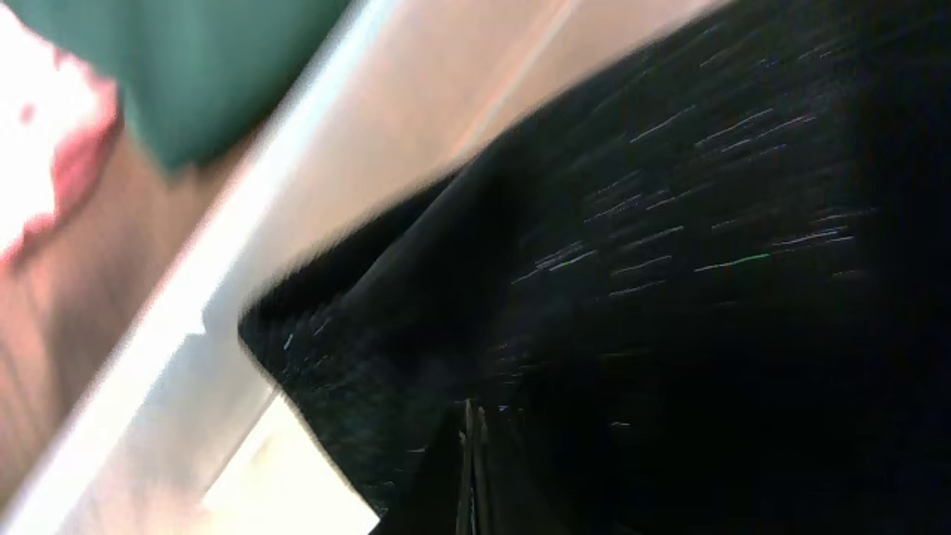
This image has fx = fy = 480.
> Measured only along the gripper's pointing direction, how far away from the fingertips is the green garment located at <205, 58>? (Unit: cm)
approximately 15.4 cm
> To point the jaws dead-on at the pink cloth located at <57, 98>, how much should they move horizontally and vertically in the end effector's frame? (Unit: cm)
21.4 cm to the left, then 4.7 cm up
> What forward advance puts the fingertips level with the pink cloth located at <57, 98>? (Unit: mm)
approximately 185 mm
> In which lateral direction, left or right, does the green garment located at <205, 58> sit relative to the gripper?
left
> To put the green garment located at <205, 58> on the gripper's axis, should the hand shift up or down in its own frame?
up
